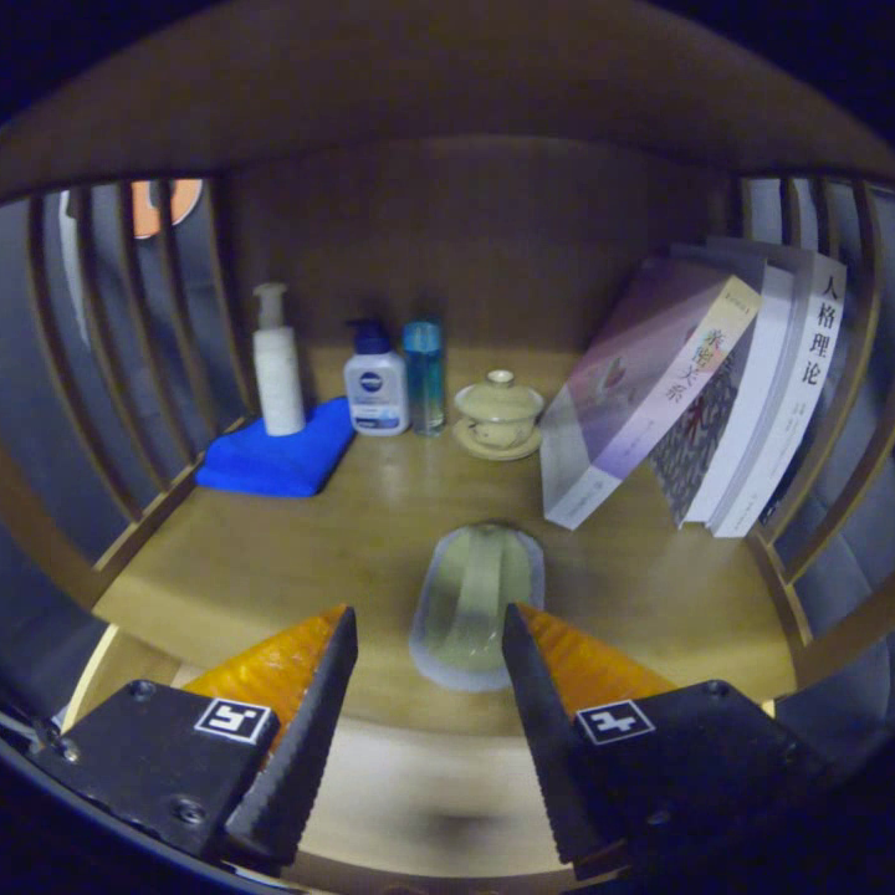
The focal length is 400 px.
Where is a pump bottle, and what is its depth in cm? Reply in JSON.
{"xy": [377, 388], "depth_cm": 38.9}
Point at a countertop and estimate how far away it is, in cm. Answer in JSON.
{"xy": [230, 559], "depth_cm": 27.2}
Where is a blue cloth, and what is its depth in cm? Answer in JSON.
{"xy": [280, 458], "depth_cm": 35.5}
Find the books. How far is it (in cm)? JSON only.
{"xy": [696, 378], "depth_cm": 20.5}
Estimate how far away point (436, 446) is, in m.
0.404
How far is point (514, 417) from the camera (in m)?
0.342
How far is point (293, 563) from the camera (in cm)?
27.3
